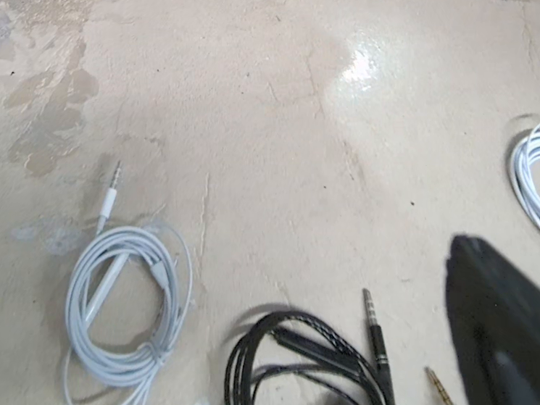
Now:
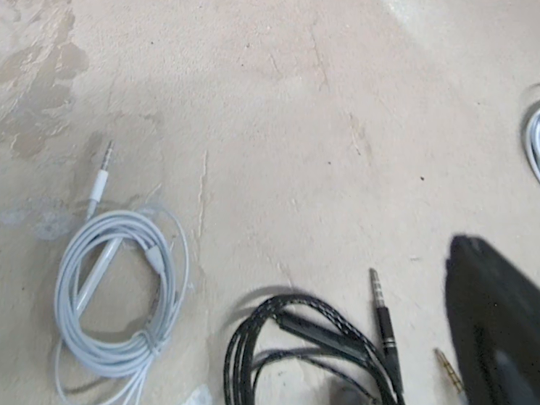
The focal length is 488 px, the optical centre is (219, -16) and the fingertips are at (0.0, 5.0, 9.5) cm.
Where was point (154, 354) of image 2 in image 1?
[158, 365]
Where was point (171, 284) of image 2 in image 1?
[174, 299]
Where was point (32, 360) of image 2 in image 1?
[41, 370]
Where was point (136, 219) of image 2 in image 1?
[142, 236]
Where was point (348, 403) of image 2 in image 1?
out of view
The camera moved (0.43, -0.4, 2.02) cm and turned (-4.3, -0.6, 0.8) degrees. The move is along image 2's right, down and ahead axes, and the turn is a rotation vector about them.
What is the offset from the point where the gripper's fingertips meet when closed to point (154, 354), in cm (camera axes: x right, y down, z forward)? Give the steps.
Match in image 1: (158, 365)
Lens distortion: small
Corrected for the turn = (158, 365) rotated by (4.3, 0.6, -0.8) degrees = (171, 310)
Parallax in y = 310 - 354 = -44 px
Pixels from centre = 310 - (-16) = 326 px
Depth = (focal length * move down - pixels from centre * move ahead) / parallax = (488 * (-0.4) - 326 * 2.02) / (-44) = (-195.2 - 658.52) / (-44) = -853.72 / (-44) = 19.4 cm
Right of the camera ≈ -2.6 cm
Down from the camera ≈ 13.8 cm
Offset = (right, down, depth) - fingertips = (-2.6, 13.8, 19.4) - (0.0, 5.0, 9.5) = (-2.6, 8.8, 9.9) cm
Between the fingers? no
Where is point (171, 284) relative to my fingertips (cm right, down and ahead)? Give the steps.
Match in image 1: (174, 299)
Lens distortion: small
Corrected for the turn = (174, 299) rotated by (4.3, 0.6, -0.8) degrees = (185, 250)
Parallax in y = 250 - 284 = -34 px
Pixels from centre = 250 - (-16) = 266 px
Depth = (focal length * move down - pixels from centre * move ahead) / parallax = (488 * (-0.4) - 266 * 2.02) / (-34) = (-195.2 - 537.32) / (-34) = -732.52 / (-34) = 21.5 cm
Right of the camera ≈ -2.1 cm
Down from the camera ≈ 12.4 cm
Offset = (right, down, depth) - fingertips = (-2.1, 12.4, 21.5) - (0.0, 5.0, 9.5) = (-2.1, 7.4, 12.0) cm
Between the fingers? no
